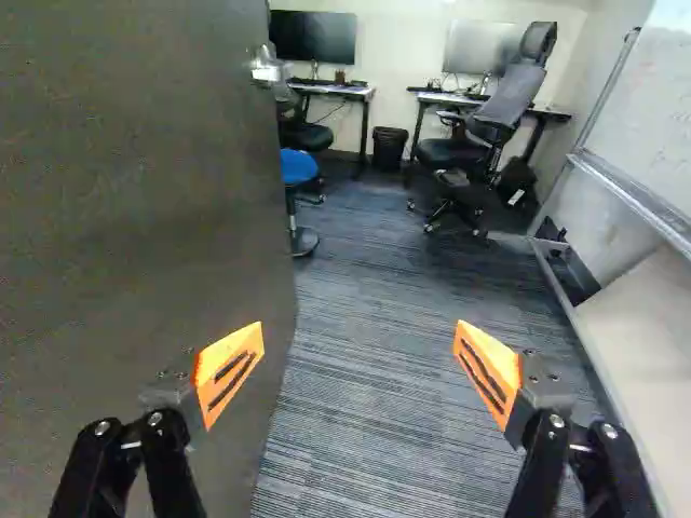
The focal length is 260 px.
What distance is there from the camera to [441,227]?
79.68 inches

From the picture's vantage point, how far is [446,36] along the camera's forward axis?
7.341 ft

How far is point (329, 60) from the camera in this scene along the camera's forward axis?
2442 millimetres

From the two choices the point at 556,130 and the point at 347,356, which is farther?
the point at 556,130

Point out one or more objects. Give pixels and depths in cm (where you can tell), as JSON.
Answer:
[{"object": "blue stool", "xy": [297, 168], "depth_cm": 129.7}, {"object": "office chair", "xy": [487, 118]}, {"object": "dark door", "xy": [140, 216]}, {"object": "whiteboard", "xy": [648, 118]}, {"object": "black bin", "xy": [389, 147], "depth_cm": 273.8}]

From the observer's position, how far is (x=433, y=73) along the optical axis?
7.978ft

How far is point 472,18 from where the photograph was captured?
212.9 centimetres

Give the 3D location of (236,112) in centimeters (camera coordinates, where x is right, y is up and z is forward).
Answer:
(-21.2, 28.2, 45.8)

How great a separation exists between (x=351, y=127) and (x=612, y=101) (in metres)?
2.322

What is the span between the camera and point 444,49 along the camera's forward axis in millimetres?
2297

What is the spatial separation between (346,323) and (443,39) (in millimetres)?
2660

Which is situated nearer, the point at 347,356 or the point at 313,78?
the point at 347,356

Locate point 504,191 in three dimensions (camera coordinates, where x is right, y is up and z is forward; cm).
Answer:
(145.2, 76.3, 248.3)

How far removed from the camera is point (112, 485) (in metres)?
0.092

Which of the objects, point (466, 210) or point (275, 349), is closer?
point (275, 349)

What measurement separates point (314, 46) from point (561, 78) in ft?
7.420

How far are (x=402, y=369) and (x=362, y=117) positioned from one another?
9.037 ft

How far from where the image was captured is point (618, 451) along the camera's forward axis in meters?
0.090
